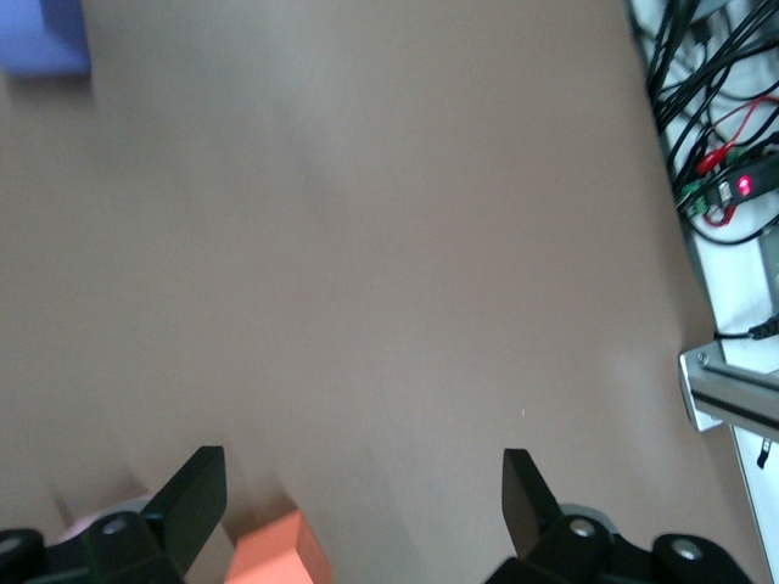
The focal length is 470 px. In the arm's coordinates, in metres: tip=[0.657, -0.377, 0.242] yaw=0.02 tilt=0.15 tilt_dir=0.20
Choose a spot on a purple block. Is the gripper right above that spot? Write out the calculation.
Purple block: at (41, 31)
Where the gripper would land: (340, 352)
Offset right in the image ≈ -0.192 m
Offset up in the image ≈ 0.233 m
Image right, in the arm's axes = (cos(yaw), sin(yaw)) = (cos(0.02), sin(0.02)) = (1.000, 0.020)
Image up, in the arm's axes = (-sin(yaw), cos(yaw)) = (-0.020, 1.000)
Move = offset right × image right + offset up × image up = -0.192 × (1.000, 0.020) + 0.233 × (-0.020, 1.000) = (-0.197, 0.229) m
New position = tip + move = (0.657, -0.377) + (-0.197, 0.229) = (0.460, -0.148) m
Length of the move = √((-0.197)² + 0.229²) = 0.302 m
Lined up (within 0.02 m)? 0.302 ≥ 0.02, so no
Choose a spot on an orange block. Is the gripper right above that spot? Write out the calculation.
Orange block: at (282, 552)
Where the gripper would land: (340, 352)
Offset right in the image ≈ -0.049 m
Offset up in the image ≈ -0.141 m
Image right, in the arm's axes = (cos(yaw), sin(yaw)) = (cos(0.02), sin(0.02)) = (1.000, 0.020)
Image up, in the arm's axes = (-sin(yaw), cos(yaw)) = (-0.020, 1.000)
Move = offset right × image right + offset up × image up = -0.049 × (1.000, 0.020) + (-0.141) × (-0.020, 1.000) = (-0.046, -0.142) m
New position = tip + move = (0.657, -0.377) + (-0.046, -0.142) = (0.611, -0.519) m
Length of the move = √((-0.046)² + (-0.142)²) = 0.149 m
Lined up (within 0.02 m)? 0.149 ≥ 0.02, so no
